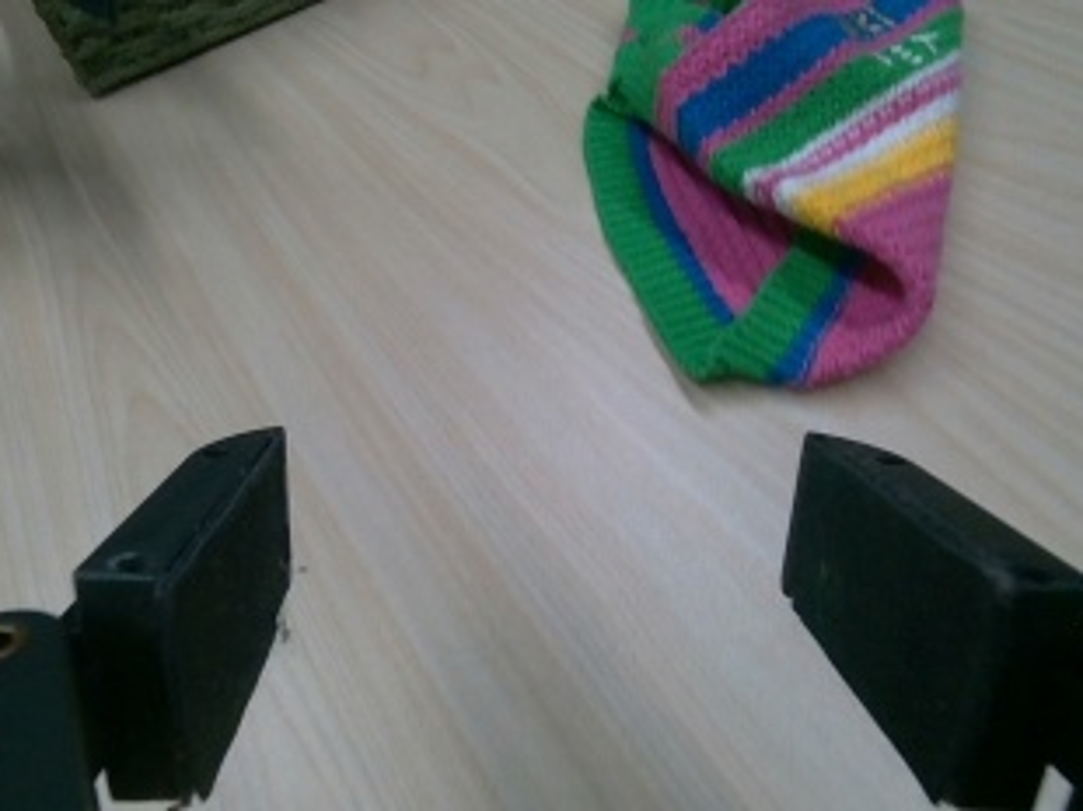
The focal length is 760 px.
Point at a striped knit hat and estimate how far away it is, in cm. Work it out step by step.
Location: (770, 127)
Opposite edges: (595, 194), (948, 194)
Apparent span = 948 − 595 = 353 px
True span ≈ 10.8 cm
Depth = focal length × true span ÷ apparent span = 760 × 10.8 ÷ 353 = 23.3 cm
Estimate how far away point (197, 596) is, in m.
0.069
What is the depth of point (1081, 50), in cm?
27.3
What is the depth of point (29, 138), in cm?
37.1
